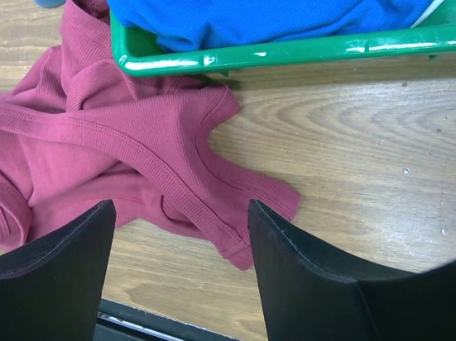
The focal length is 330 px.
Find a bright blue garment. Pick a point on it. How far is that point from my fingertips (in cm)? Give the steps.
Where the fingertips would meet: at (180, 208), depth ~ 14.9 cm
Bright blue garment: at (199, 7), depth ~ 18.7 cm
Forward = object depth - fingertip depth = 18.7 - 14.9 = 3.8 cm
Right of the fingertips ~ 1.0 cm
Down from the fingertips ~ -11.2 cm
Distance = sqrt(forward**2 + right**2 + down**2) = sqrt(3.8**2 + 1.0**2 + (-11.2)**2) = 11.9 cm
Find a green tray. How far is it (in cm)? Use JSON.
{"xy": [138, 56], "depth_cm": 20.9}
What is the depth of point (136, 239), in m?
0.291
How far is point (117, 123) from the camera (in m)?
0.220
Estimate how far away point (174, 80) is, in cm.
23.7
